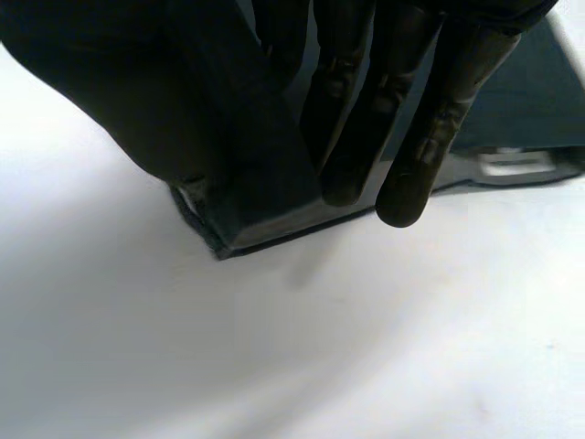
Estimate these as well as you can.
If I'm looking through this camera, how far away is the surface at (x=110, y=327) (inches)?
7.5 inches

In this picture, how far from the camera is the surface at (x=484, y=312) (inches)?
8.9 inches

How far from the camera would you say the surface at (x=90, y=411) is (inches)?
7.0 inches

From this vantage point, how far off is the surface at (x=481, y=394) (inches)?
8.1 inches

